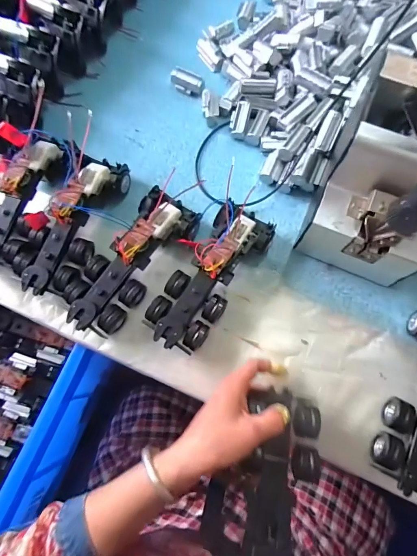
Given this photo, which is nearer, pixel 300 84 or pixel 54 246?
pixel 54 246

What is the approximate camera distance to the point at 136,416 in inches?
19.88

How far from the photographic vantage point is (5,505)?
14.59 inches

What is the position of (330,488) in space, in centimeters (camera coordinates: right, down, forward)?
(16.8, 29.1, 44.6)

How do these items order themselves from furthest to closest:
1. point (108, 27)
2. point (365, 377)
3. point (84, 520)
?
point (108, 27) > point (365, 377) > point (84, 520)

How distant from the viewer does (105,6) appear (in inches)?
18.66

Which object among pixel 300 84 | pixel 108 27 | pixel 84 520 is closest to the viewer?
pixel 84 520

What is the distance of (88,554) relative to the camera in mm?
271

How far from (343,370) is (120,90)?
1.676ft

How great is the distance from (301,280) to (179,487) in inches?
10.37

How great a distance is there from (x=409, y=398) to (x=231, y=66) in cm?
50.1

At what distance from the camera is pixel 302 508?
1.438 feet

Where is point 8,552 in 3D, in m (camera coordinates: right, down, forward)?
(-0.168, 0.231, 0.271)

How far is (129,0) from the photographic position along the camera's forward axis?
528mm

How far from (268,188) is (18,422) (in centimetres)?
53.8

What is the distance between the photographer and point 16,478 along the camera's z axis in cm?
37.6

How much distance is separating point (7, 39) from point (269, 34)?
1.253 ft

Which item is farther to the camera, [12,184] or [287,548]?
[12,184]

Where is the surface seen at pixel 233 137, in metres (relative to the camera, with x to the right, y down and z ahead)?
(0.037, -0.204, 0.469)

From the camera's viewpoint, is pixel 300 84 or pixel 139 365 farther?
pixel 300 84

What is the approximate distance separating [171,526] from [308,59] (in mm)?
635

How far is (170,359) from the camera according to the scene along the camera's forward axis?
0.383 metres

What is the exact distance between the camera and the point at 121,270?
1.229 feet
